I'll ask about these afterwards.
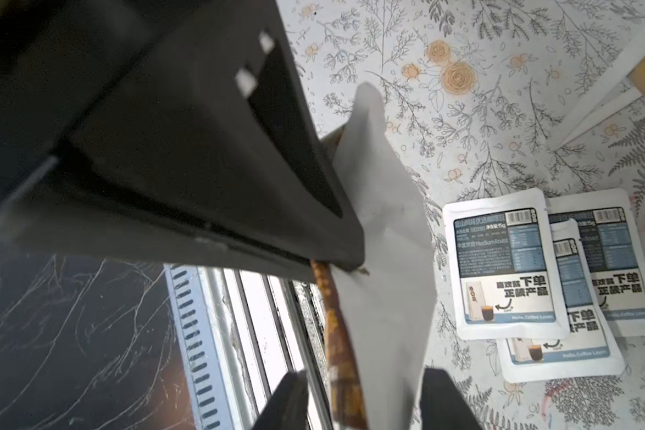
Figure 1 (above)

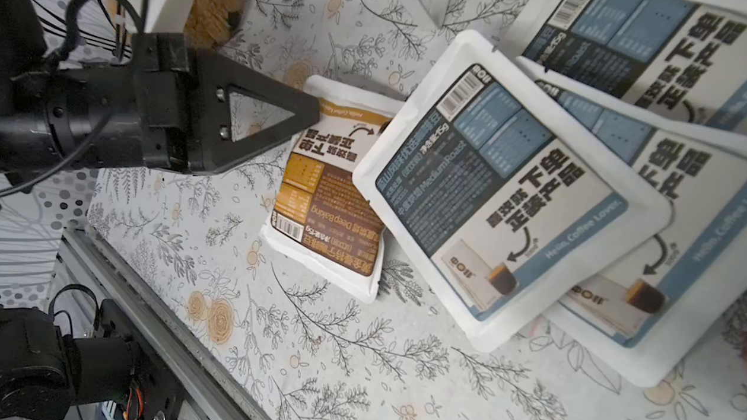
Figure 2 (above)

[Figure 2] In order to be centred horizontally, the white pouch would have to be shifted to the left.
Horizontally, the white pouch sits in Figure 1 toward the right.
